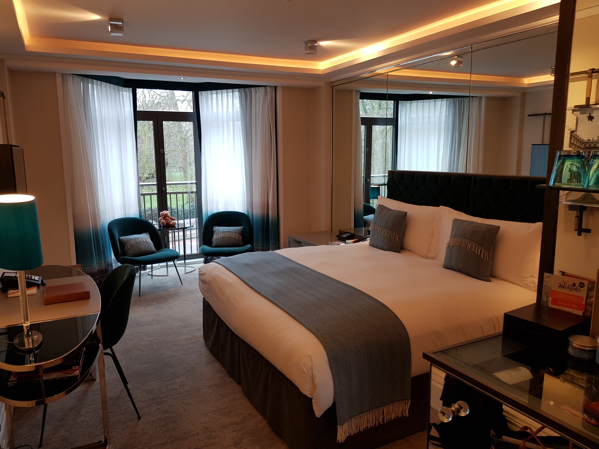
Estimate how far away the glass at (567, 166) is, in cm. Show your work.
Opposite edges: (567, 150), (567, 187)
Actual span: about 9.9 cm
Span in the image = 187 - 150 = 37 px
Focal length: about 450 px
Depth = focal length * actual span / span in the image = 450 * 9.9 / 37 = 120.4 cm
